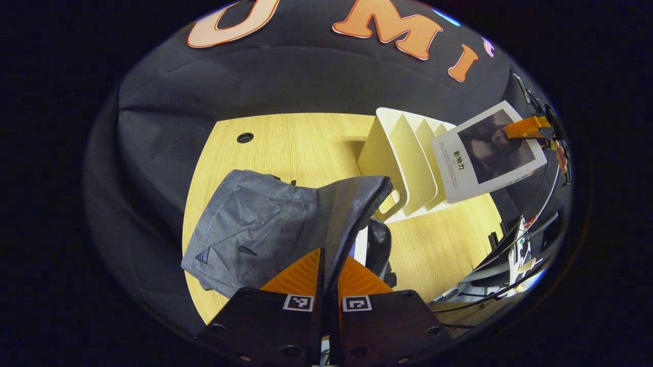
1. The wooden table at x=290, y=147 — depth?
476mm.
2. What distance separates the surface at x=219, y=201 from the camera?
299mm.
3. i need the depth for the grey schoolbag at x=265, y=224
299mm.
